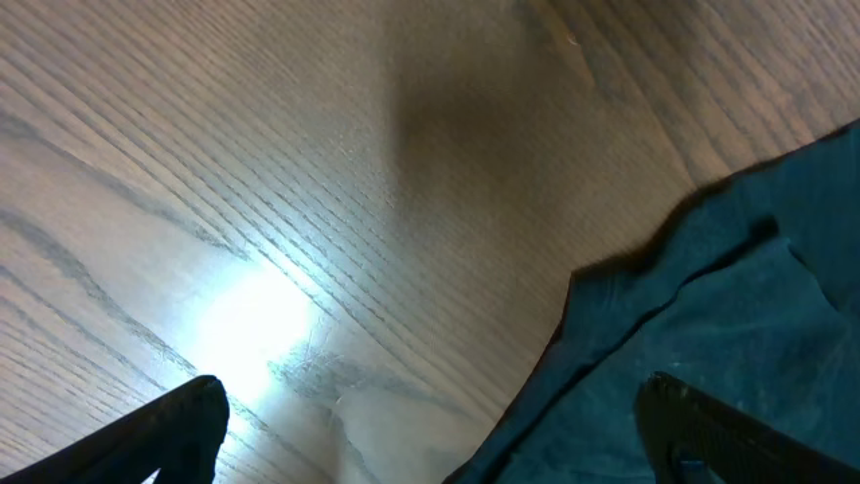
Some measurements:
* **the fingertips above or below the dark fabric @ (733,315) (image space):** below
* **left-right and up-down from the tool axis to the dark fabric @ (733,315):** right by 178mm, then down by 79mm
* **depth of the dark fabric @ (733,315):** 256mm
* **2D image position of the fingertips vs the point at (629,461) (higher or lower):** higher
